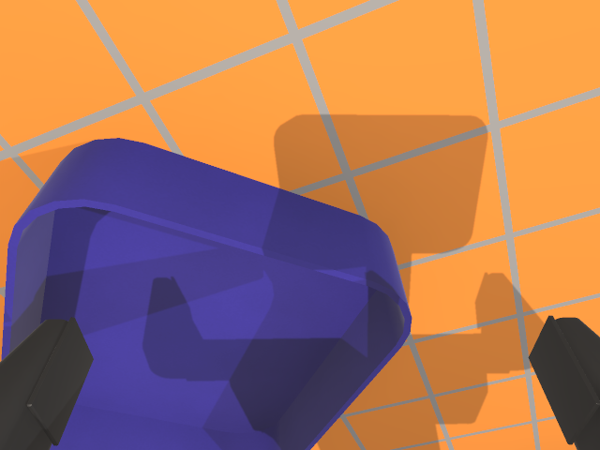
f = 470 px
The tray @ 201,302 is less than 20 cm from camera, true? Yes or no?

Yes

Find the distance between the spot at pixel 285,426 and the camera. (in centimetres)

Somewhere near 21.0 cm.

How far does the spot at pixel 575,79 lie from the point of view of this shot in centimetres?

Roughly 12.3 cm from the viewpoint.

